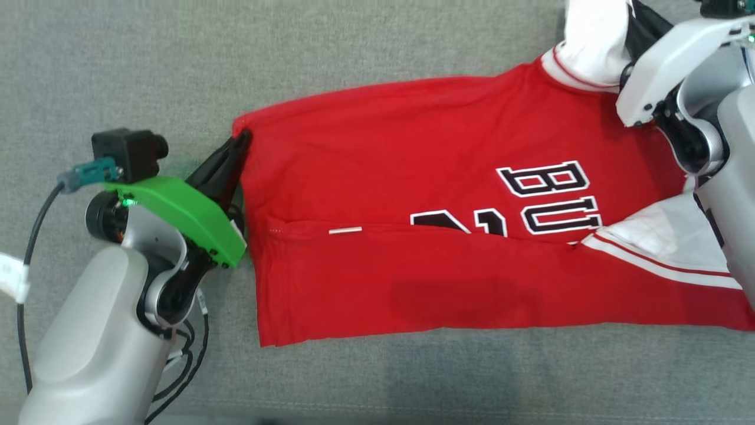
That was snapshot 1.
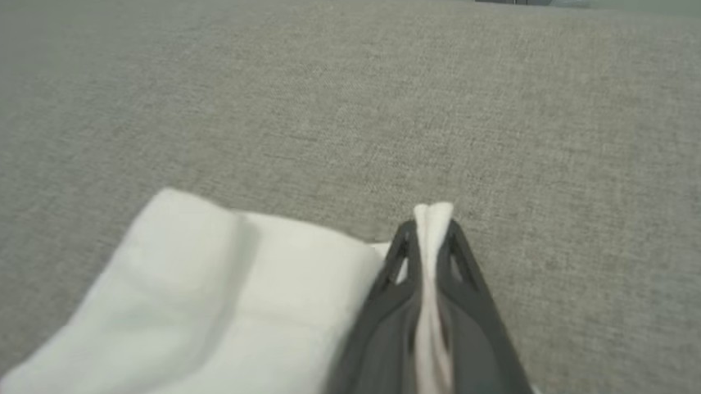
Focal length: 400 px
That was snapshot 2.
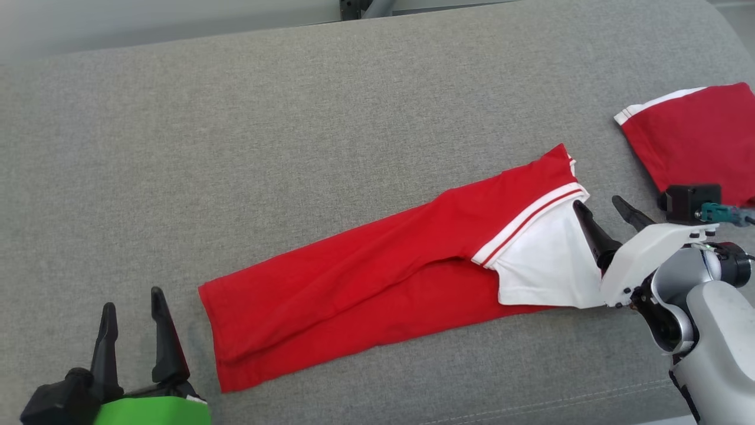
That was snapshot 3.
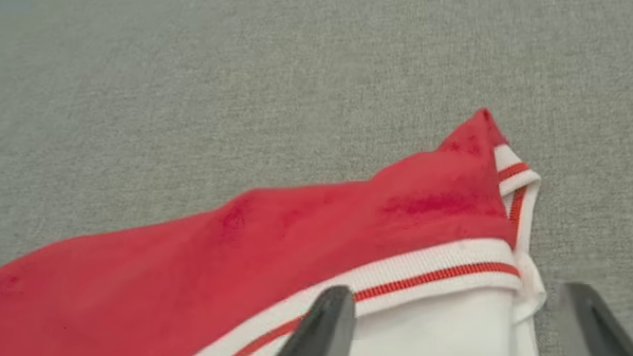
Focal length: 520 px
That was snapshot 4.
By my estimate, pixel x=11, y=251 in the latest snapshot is 24 cm from the camera.
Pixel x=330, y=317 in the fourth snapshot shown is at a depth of 10 cm.
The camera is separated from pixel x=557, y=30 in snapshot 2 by 15 cm.
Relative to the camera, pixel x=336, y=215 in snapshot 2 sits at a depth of 12 cm.
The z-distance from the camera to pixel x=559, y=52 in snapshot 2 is 14 cm.
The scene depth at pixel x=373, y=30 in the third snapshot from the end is 17 cm.
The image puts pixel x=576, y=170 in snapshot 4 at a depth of 17 cm.
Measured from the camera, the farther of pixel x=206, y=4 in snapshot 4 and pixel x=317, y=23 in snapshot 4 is pixel x=206, y=4 in snapshot 4.
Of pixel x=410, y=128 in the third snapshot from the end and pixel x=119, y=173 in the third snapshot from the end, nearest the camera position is pixel x=410, y=128 in the third snapshot from the end.
